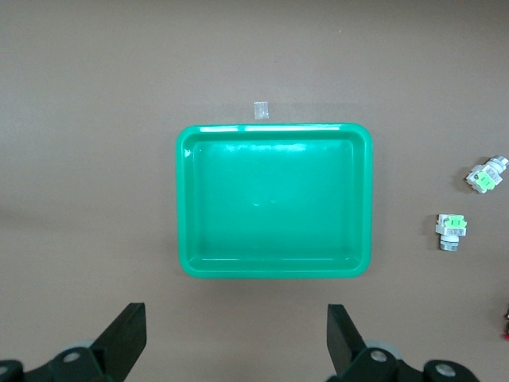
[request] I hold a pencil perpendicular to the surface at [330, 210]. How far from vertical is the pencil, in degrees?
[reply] 1 deg
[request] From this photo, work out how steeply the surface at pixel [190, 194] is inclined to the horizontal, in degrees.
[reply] 69 deg
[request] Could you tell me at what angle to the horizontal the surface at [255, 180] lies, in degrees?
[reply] 0 deg
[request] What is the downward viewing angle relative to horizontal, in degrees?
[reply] 84 deg
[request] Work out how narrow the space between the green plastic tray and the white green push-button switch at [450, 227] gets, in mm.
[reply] 125 millimeters
